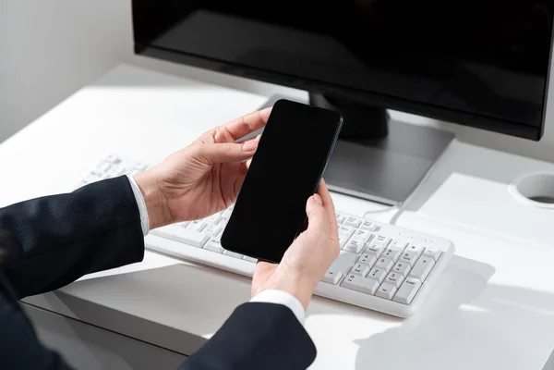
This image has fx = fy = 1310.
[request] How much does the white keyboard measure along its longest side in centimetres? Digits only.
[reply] 40
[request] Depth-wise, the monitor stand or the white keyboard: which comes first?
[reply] white keyboard
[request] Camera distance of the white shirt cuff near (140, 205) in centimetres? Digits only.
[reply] 143
